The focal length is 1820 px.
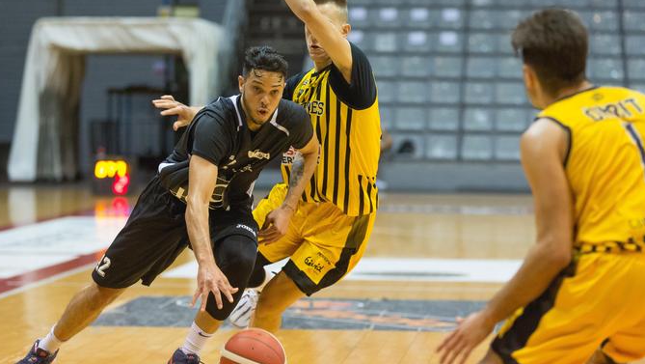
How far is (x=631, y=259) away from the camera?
17.0 ft

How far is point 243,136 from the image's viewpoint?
7991 mm

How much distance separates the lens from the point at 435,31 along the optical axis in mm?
36175

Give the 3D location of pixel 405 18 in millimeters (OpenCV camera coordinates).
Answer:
(1664, -3270, 36579)

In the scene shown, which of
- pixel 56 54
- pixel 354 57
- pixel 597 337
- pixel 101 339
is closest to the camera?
pixel 597 337

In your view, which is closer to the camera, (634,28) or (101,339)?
(101,339)

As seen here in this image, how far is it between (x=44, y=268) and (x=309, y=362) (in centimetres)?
655

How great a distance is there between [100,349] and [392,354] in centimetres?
164

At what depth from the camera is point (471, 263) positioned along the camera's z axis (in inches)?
667

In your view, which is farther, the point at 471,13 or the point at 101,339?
the point at 471,13

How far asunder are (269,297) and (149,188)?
79 cm

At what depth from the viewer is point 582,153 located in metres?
5.19

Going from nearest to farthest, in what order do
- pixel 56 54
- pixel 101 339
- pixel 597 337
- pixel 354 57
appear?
1. pixel 597 337
2. pixel 354 57
3. pixel 101 339
4. pixel 56 54

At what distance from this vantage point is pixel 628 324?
5305 millimetres

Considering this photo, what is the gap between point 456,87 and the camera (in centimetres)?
3528

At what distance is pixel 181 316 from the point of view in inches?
473

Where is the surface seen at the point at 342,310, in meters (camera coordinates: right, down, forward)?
(0.14, 0.88, 12.44)

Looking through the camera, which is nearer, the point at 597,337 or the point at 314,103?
the point at 597,337

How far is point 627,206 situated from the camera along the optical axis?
522 cm

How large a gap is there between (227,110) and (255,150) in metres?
0.28

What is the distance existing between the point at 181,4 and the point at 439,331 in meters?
29.8

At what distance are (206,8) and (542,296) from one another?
3626 cm

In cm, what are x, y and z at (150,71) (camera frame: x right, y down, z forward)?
(-396, -254, 4210)
